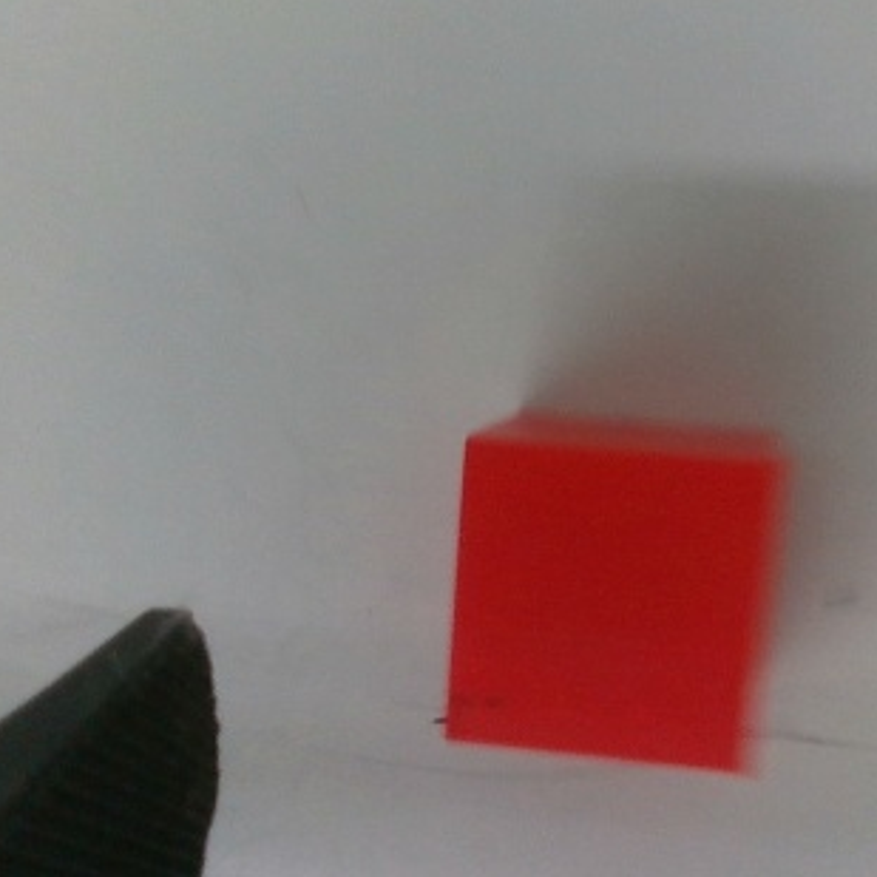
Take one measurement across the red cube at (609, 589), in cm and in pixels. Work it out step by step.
True size ≈ 4.8 cm
Edge pixels: (458, 577), (766, 603)
Size in the image = √((766 − 458)² + (603 − 577)²) = 309 px
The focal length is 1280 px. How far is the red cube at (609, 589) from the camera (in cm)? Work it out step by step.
Depth = focal length × true size ÷ size in the image = 1280 × 4.8 ÷ 309 = 19.9 cm
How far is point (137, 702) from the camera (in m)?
0.099
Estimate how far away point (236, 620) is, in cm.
27.1
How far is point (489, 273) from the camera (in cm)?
25.9
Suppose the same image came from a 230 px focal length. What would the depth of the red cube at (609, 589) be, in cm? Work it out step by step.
Depth = focal length × true size ÷ size in the image = 230 × 4.8 ÷ 309 = 3.6 cm
